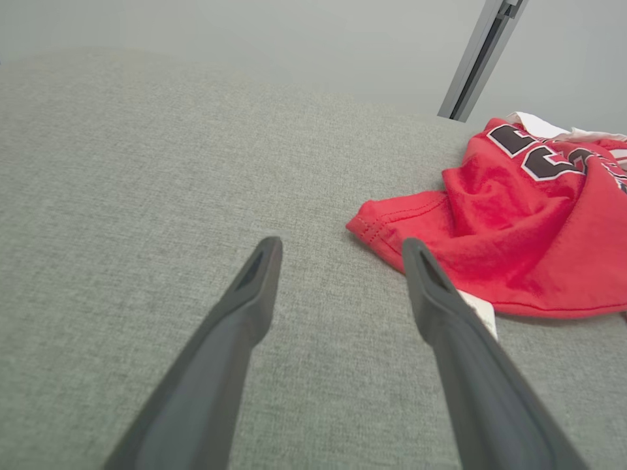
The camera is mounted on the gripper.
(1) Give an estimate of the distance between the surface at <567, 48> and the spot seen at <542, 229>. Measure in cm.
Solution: 62.9 centimeters.
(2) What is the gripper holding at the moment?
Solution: Nothing, its fingers are empty.
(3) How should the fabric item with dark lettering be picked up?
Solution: Pinch a loose fold of the fabric between the fingers and lift it slowly so it doesn't snag.
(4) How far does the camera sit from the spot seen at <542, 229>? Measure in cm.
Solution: 17.6 centimeters.
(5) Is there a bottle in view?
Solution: No, there isn't.
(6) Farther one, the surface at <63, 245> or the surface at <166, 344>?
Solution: The surface at <63, 245>.
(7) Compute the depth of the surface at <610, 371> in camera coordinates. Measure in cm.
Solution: 14.8 centimeters.
